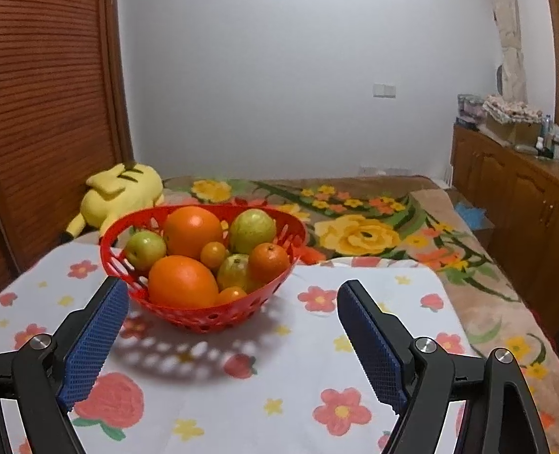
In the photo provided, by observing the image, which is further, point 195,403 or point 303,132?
point 303,132

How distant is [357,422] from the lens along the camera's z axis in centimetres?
23.9

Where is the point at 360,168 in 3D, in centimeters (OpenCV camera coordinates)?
(61.2, -42.4, 219.0)

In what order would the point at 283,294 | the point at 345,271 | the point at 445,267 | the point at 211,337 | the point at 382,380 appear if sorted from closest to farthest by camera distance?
the point at 382,380, the point at 211,337, the point at 283,294, the point at 345,271, the point at 445,267

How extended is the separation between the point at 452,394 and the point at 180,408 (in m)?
0.261

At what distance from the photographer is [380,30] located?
1.690 metres

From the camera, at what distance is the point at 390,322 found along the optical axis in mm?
94

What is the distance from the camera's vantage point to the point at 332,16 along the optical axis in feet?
5.498

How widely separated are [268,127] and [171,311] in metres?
2.000

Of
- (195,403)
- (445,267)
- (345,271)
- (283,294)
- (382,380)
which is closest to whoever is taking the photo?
(382,380)

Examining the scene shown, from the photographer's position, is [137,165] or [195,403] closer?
[195,403]

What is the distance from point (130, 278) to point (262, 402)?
0.711ft

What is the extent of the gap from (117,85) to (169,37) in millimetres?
997

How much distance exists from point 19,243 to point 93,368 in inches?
37.48

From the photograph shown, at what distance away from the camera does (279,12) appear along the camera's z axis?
168.6 cm

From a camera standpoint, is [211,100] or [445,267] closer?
[445,267]

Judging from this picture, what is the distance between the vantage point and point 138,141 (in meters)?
2.206

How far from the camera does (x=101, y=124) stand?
108.2 cm

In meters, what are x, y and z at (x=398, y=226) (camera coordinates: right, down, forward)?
(0.463, 0.006, 1.118)

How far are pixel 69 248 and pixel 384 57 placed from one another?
2.113 metres

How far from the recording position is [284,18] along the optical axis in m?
1.705

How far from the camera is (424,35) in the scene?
5.459ft

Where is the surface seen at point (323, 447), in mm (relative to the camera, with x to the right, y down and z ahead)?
(47, 196, 218)
